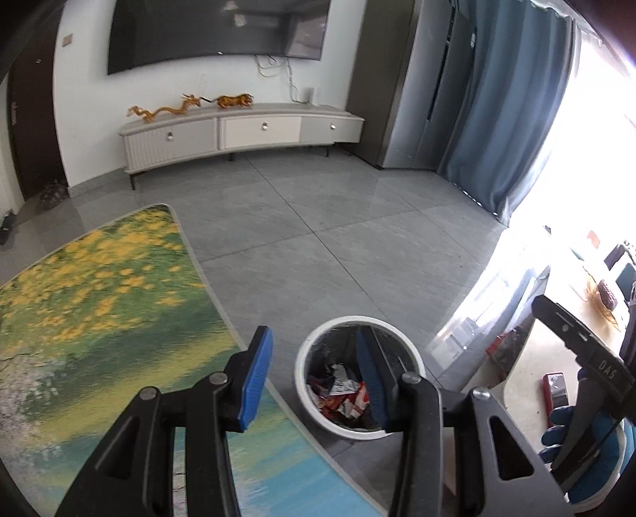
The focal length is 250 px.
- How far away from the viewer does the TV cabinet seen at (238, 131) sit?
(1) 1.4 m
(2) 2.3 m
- (1)
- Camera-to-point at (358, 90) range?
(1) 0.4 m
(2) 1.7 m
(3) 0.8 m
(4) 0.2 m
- (2)
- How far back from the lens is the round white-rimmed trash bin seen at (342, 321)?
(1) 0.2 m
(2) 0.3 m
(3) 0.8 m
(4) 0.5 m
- (4)
